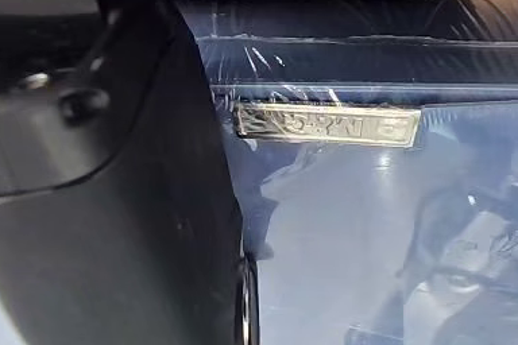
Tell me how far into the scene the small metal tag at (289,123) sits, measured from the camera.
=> The depth of the small metal tag at (289,123) is 9.3 centimeters.
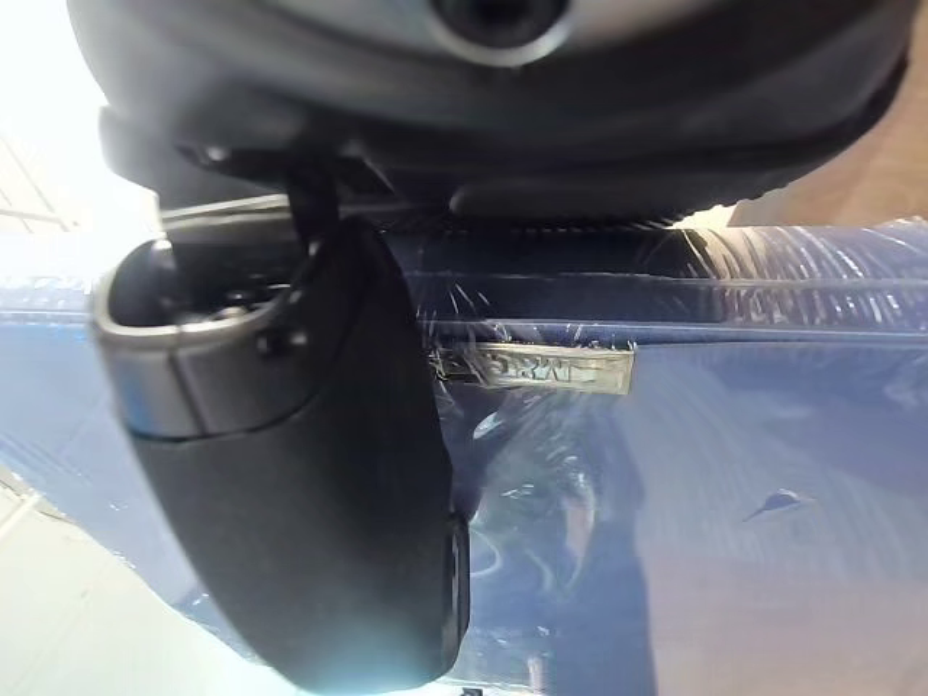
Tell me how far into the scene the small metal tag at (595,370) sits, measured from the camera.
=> The depth of the small metal tag at (595,370) is 8.3 centimeters.
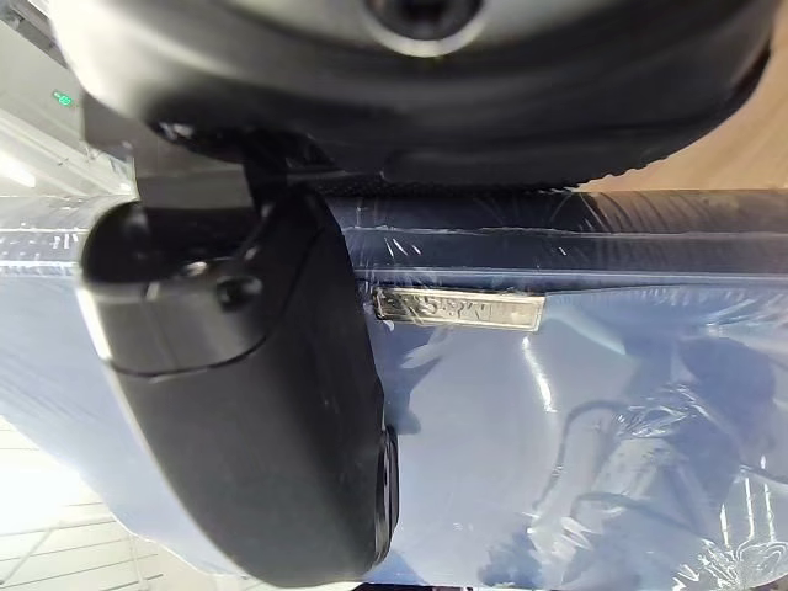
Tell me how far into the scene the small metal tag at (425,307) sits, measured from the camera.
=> The depth of the small metal tag at (425,307) is 9.0 centimeters.
